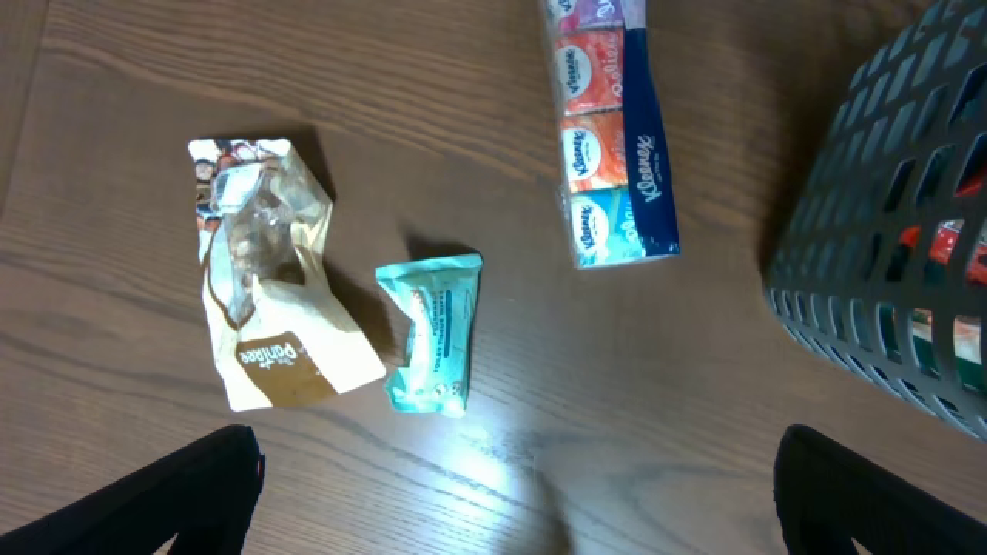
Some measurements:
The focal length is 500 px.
If the gripper moves left in the camera's view, relative to the small teal soft packet located at (429,285) is it heading away from it or toward it?
toward it
In a mirror-image copy of this photo, is the small teal soft packet located at (429,285) to the right or left of the plastic packet located at (619,202)?
right
If you push the snack bag located at (293,352) toward the centre of the photo, on which side of it are you, right or left?
left
From the camera's view, which side of the gripper, left or right, is the same side the plastic packet located at (619,202) is on?
right
